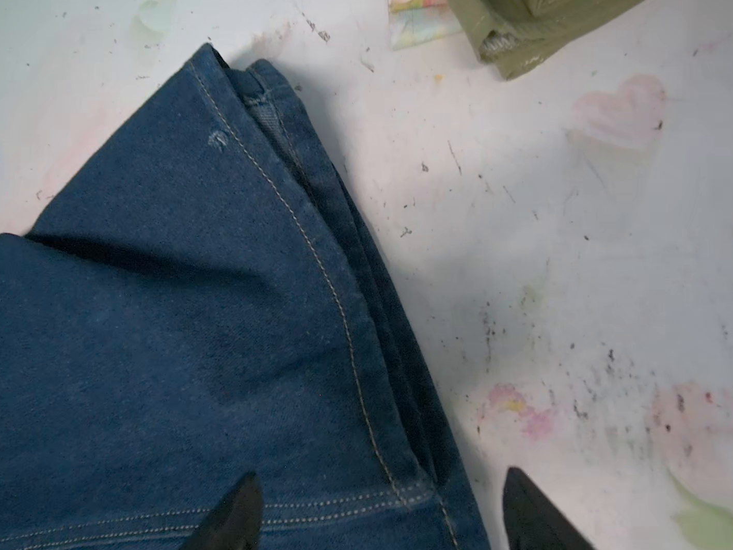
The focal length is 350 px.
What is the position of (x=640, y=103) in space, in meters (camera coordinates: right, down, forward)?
(0.122, -0.071, 0.154)

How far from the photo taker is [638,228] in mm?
146

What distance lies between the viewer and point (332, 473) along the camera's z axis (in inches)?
5.16

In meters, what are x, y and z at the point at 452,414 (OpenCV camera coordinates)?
(0.039, 0.059, 0.153)

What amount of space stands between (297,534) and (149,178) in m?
0.166

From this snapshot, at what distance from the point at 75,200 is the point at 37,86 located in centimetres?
16.3

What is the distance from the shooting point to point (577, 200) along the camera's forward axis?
0.155 metres

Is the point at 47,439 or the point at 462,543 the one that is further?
the point at 47,439

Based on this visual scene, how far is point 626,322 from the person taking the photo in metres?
0.141

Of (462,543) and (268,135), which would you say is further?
(268,135)

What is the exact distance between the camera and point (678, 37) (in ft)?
0.508

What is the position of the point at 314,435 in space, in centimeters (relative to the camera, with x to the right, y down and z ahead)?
(-2.0, 5.9, 13.5)

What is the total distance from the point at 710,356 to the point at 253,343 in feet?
0.600

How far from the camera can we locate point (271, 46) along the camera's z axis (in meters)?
0.220

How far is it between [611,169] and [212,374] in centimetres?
19.2

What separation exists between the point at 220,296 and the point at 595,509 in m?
0.175

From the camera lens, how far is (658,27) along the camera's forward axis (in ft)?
0.518

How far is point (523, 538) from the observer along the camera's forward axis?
7.5cm

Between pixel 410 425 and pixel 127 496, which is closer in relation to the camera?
pixel 410 425

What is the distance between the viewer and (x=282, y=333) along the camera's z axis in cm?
14.9

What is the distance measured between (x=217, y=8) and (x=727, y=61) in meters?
0.279
